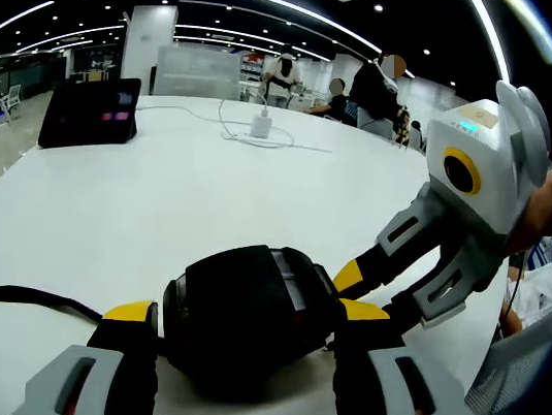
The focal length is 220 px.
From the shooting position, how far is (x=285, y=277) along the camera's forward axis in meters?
0.080

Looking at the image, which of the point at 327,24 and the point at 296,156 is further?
the point at 327,24

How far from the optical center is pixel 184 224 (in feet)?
0.706

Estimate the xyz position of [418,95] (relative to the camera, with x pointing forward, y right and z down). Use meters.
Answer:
(4.527, 4.068, -3.017)

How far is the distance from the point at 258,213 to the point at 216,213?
0.052 m

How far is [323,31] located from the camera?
3.921 m

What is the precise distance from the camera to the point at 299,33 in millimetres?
4643

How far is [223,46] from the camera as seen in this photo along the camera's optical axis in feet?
15.346

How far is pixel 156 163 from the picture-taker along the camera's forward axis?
0.302m

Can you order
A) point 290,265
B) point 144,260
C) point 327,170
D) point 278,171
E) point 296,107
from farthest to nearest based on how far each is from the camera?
1. point 296,107
2. point 327,170
3. point 278,171
4. point 144,260
5. point 290,265

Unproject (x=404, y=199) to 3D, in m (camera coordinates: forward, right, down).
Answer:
(0.459, 0.311, -0.016)

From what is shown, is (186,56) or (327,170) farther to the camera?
(186,56)

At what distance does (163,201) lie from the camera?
234 millimetres

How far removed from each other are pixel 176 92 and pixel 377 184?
1.033m

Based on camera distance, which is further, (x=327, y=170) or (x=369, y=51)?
(x=369, y=51)

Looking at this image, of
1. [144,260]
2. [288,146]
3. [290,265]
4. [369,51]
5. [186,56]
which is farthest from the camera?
[369,51]

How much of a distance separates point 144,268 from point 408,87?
7.058m

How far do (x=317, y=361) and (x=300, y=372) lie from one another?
0.054ft

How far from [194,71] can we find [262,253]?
119.4 cm

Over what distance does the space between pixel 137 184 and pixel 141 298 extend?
0.172 metres

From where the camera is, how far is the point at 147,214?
209 millimetres

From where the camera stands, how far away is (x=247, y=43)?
4.694 meters

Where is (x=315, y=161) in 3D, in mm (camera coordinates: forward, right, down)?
(487, 91, -104)
